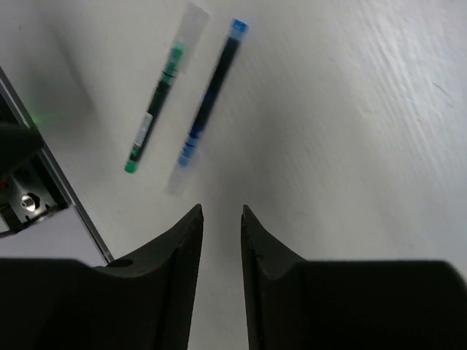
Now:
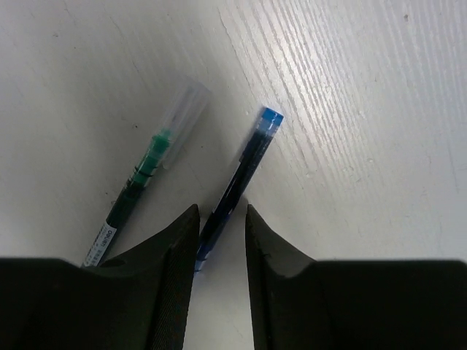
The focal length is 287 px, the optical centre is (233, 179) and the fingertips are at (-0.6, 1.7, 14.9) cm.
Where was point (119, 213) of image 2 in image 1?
[154, 105]
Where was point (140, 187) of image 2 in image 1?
[166, 85]
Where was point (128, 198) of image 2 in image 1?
[159, 93]
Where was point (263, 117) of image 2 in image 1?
[234, 27]
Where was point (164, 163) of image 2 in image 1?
[181, 68]
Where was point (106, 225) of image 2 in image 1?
[146, 113]
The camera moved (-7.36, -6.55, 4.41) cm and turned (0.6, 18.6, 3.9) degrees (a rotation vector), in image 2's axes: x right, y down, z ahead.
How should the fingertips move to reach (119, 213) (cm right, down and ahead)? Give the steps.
Match in image 1: (154, 105)
Lens distortion: small
With the camera's turn undone = (154, 105) rotated by (-0.6, -18.6, -3.9) degrees = (34, 106)
Disparity in y = 106 - 213 = -107 px
Pixels from centre = 106 - 179 = -73 px
Depth = (focal length * move down - pixels from centre * move ahead) / disparity = (287 * (-6.55) - (-73) * 4.41) / (-107) = (-1879.85 - (-321.93)) / (-107) = -1557.92 / (-107) = 14.6 cm
Right of the camera = (x - centre x) * depth / focal length = (119 - 233) * 14.6 / 287 = -5.8 cm
Down from the camera = (y - centre y) * depth / focal length = (213 - 179) * 14.6 / 287 = 1.7 cm
From the fingertips = (right, down, depth) - fingertips = (-5.8, 1.7, 14.6) - (-0.6, 1.7, 14.9) = (-5.2, 0.0, -0.3) cm
Would closing now pinch that exact spot? no
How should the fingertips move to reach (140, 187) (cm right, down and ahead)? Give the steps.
Match in image 1: (166, 85)
Lens distortion: small
With the camera's turn undone = (166, 85) rotated by (-0.6, -18.6, -3.9) degrees = (48, 84)
Disparity in y = 84 - 187 = -103 px
Pixels from centre = 84 - 179 = -95 px
Depth = (focal length * move down - pixels from centre * move ahead) / disparity = (287 * (-6.55) - (-95) * 4.41) / (-103) = (-1879.85 - (-418.95)) / (-103) = -1460.9 / (-103) = 14.2 cm
Right of the camera = (x - centre x) * depth / focal length = (140 - 233) * 14.2 / 287 = -4.6 cm
Down from the camera = (y - centre y) * depth / focal length = (187 - 179) * 14.2 / 287 = 0.4 cm
From the fingertips = (right, down, depth) - fingertips = (-4.6, 0.4, 14.2) - (-0.6, 1.7, 14.9) = (-4.0, -1.3, -0.7) cm
Would closing now pinch that exact spot? maybe
